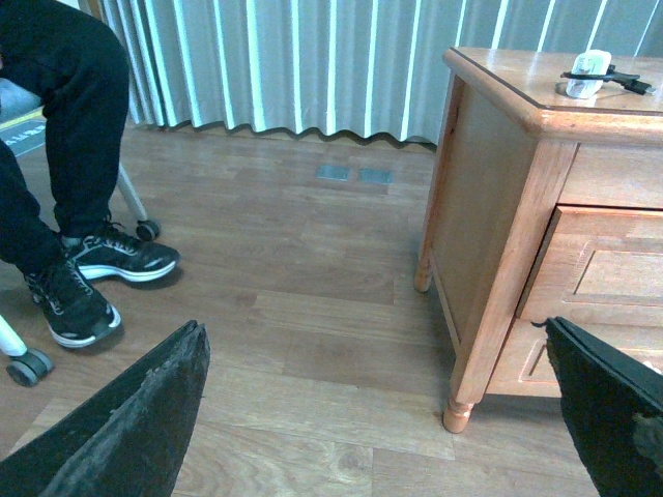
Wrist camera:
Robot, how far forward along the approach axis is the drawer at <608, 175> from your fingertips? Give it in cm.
30.4 cm
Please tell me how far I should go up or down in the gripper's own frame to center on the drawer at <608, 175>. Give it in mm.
down by 66 mm
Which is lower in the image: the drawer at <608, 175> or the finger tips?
the finger tips
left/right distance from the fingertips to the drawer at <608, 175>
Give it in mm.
right by 260 mm
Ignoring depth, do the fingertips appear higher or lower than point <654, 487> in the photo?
higher
